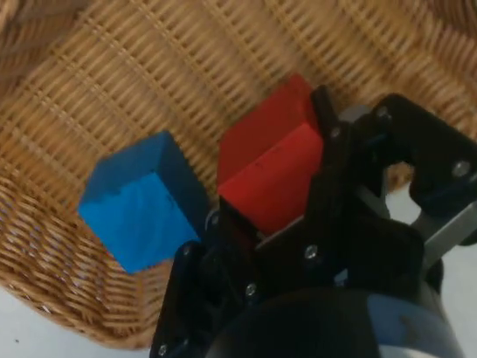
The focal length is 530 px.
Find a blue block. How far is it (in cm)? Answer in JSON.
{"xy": [143, 204], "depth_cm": 26.3}
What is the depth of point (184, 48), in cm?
27.5
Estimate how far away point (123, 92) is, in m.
0.29
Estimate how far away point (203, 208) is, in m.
0.30
